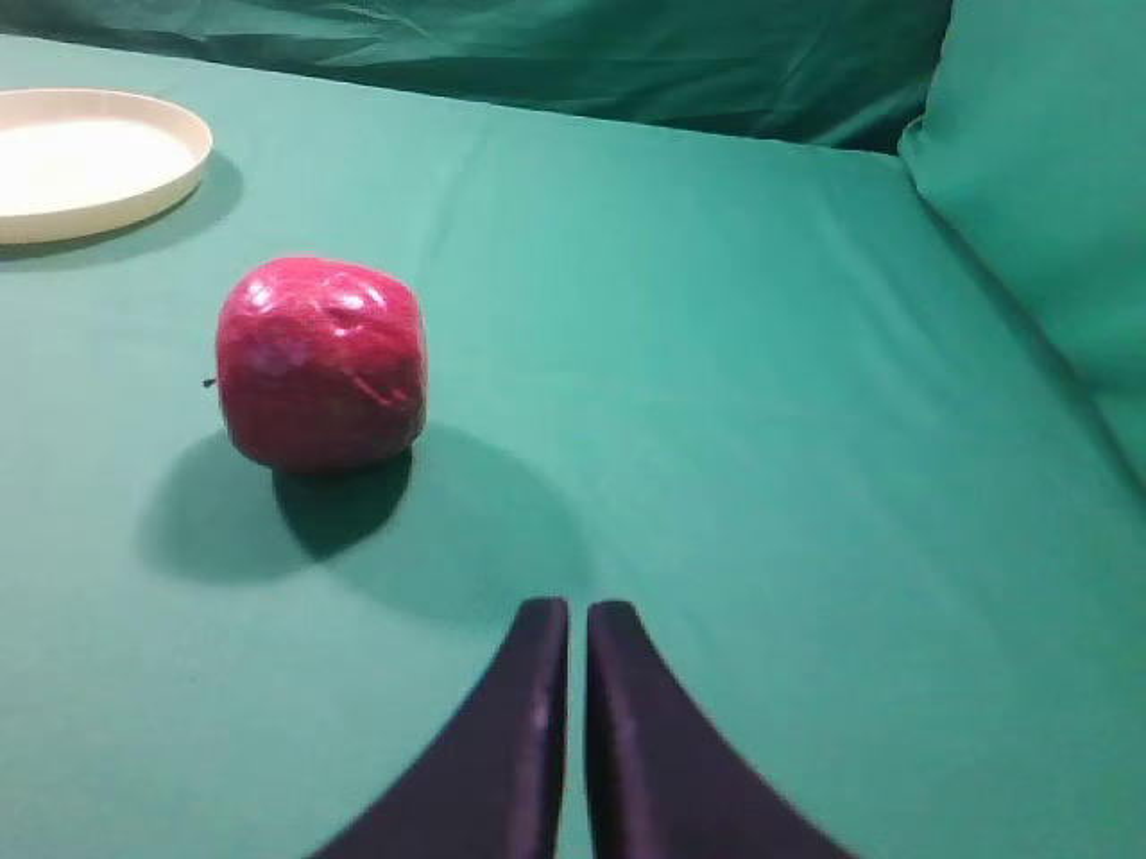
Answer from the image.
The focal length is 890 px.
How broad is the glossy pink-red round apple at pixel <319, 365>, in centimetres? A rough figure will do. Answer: ~7 centimetres
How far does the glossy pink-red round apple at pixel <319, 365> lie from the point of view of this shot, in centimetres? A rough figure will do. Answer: ~29 centimetres
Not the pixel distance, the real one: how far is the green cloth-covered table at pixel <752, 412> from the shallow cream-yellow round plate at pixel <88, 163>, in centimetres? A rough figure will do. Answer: ~41 centimetres
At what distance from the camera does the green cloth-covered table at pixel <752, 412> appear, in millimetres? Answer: ~401 millimetres
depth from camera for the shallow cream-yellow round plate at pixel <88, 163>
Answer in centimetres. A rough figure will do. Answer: ~53 centimetres
